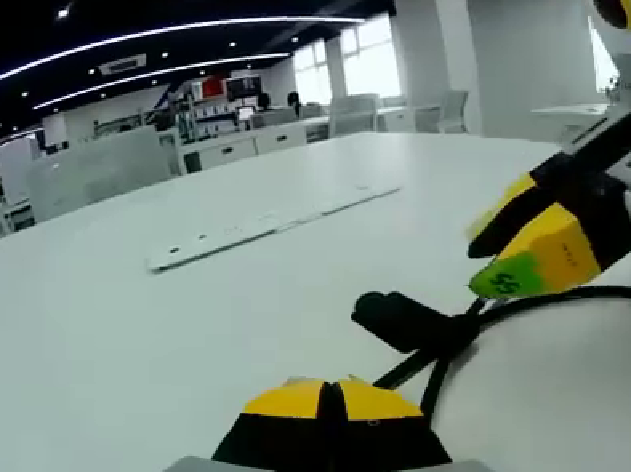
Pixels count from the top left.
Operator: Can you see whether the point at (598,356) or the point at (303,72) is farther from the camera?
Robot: the point at (303,72)
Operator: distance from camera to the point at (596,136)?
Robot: around 0.119 meters
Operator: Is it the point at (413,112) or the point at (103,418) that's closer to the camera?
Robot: the point at (103,418)
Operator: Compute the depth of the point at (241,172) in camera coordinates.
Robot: around 0.756 meters
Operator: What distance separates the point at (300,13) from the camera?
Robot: around 5.313 meters
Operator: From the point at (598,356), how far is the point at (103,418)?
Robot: around 0.244 meters
